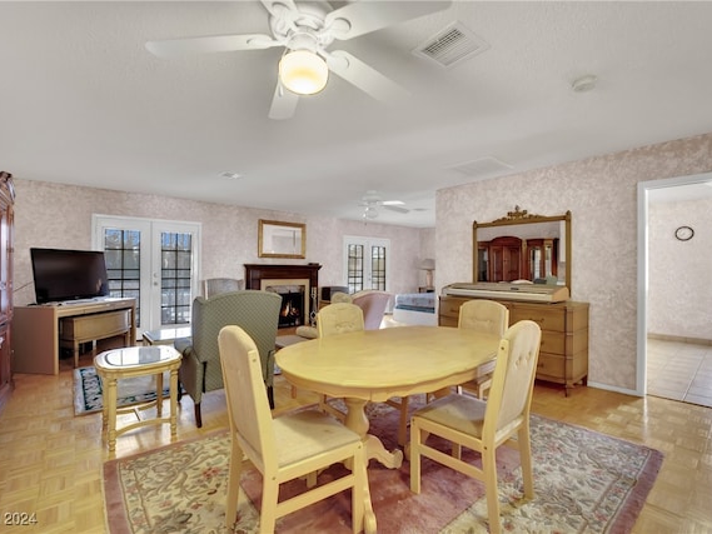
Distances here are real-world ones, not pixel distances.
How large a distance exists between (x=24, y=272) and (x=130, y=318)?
133 centimetres

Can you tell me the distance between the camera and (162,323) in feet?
18.9

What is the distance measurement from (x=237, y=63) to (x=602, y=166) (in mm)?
3377

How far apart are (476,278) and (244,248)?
13.6 feet

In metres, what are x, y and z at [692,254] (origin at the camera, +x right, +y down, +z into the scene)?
(5.11, -0.19, 5.18)

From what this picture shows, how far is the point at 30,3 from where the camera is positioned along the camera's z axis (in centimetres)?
151

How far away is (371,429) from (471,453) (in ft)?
2.32

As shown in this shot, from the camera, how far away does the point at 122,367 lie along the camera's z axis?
2.34 meters

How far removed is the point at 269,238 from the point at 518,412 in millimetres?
5770

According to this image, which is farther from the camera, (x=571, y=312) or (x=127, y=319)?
(x=127, y=319)

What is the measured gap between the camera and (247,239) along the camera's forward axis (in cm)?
652

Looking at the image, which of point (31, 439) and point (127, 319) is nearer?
point (31, 439)

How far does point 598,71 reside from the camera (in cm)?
193

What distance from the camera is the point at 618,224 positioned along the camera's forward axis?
10.8 feet

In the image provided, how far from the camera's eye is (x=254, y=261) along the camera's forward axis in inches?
261

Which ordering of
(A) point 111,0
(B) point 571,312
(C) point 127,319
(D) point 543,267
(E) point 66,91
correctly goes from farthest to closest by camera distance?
(C) point 127,319 → (D) point 543,267 → (B) point 571,312 → (E) point 66,91 → (A) point 111,0

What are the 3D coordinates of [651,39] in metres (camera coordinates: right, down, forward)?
(1.42, -1.09, 1.65)

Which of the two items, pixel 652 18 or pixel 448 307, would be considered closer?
pixel 652 18

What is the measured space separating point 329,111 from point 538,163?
236 centimetres

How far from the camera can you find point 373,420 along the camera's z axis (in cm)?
268

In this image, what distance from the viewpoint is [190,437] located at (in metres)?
2.48

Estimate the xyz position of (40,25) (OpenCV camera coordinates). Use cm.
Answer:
(-144, -110, 165)

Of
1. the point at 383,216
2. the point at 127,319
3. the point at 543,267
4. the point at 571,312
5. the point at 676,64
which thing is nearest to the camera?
the point at 676,64
